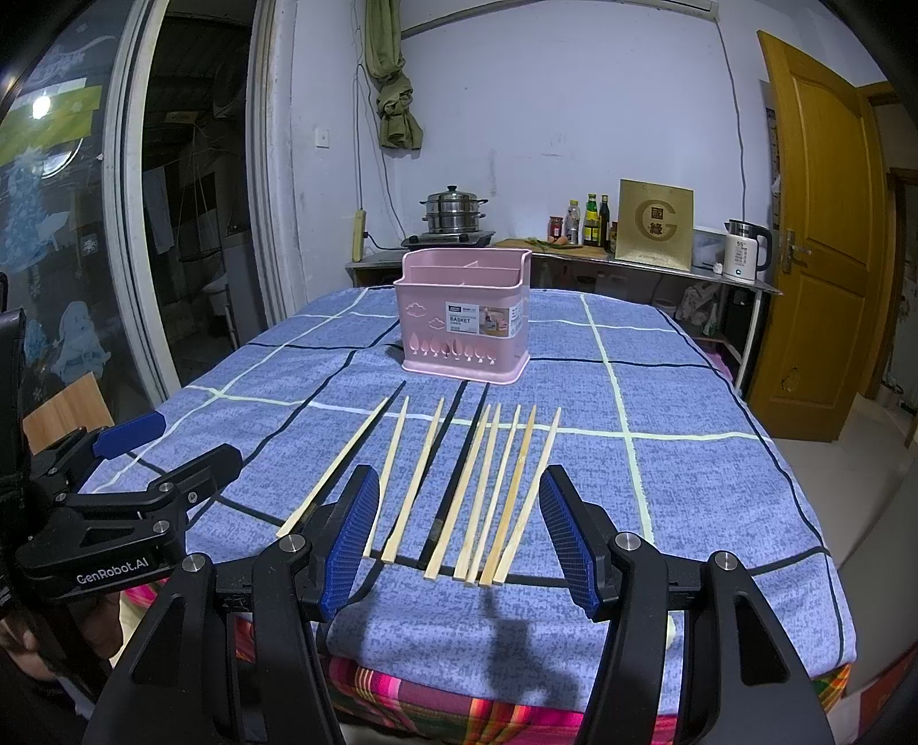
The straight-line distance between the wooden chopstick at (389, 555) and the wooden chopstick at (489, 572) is 6.3 cm.
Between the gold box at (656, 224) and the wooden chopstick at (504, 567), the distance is 127.2 cm.
